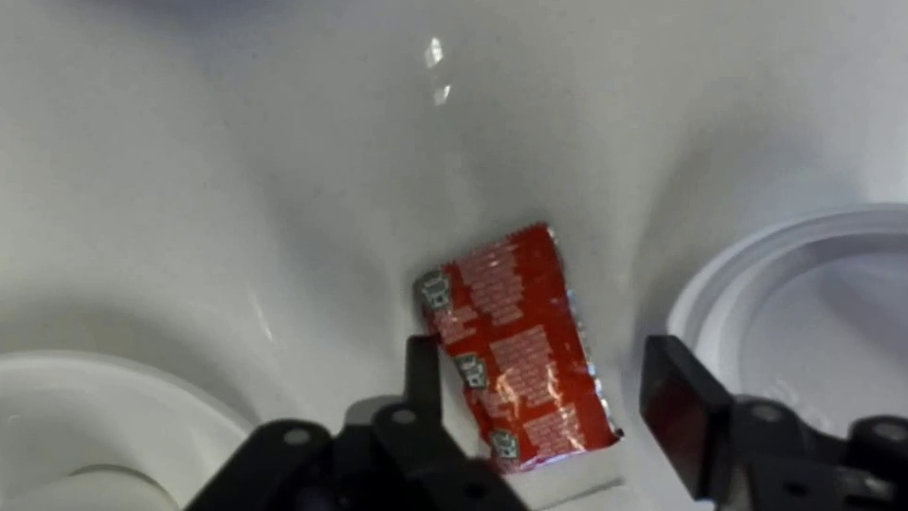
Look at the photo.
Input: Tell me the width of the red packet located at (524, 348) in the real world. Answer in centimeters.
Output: 3.1 centimeters or so.
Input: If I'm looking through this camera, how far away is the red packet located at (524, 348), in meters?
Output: I'd estimate 0.167 meters.
